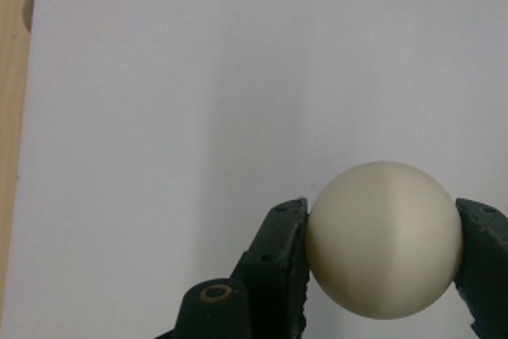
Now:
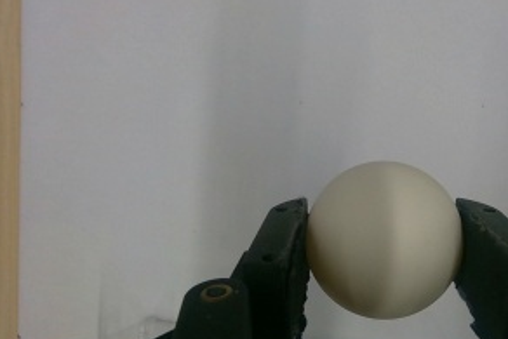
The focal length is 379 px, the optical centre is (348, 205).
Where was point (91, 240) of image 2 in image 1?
[81, 323]
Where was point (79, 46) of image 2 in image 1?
[83, 117]
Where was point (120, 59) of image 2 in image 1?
[125, 132]
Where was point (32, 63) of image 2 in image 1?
[34, 133]
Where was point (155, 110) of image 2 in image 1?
[159, 185]
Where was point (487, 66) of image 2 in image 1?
out of view
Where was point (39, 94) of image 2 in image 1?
[38, 165]
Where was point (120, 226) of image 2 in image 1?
[114, 309]
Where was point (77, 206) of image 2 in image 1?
[68, 284]
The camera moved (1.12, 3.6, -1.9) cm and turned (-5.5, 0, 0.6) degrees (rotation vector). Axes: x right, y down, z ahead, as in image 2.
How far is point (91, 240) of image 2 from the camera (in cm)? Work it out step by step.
Same point in image 1: (81, 323)
Lens distortion: small
Without the rotation = (81, 323) rotated by (5.5, 0, -0.6) degrees = (89, 287)
Disparity in y = 287 - 240 = 47 px
Pixels from centre = 287 - 205 = 82 px
Depth = (focal length × move down - pixels from centre × move ahead) / disparity = (379 × 3.6 - 82 × (-1.9)) / 47 = (1364.4 - (-155.8)) / 47 = 1520.2 / 47 = 32.3 cm
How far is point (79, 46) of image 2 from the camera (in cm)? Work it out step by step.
Same point in image 1: (83, 117)
Lens distortion: small
Without the rotation = (83, 117) rotated by (5.5, 0, -0.6) degrees = (75, 81)
Disparity in y = 81 - 46 = 35 px
Pixels from centre = 81 - 205 = -124 px
Depth = (focal length × move down - pixels from centre × move ahead) / disparity = (379 × 3.6 - (-124) × (-1.9)) / 35 = (1364.4 - 235.6) / 35 = 1128.8 / 35 = 32.3 cm
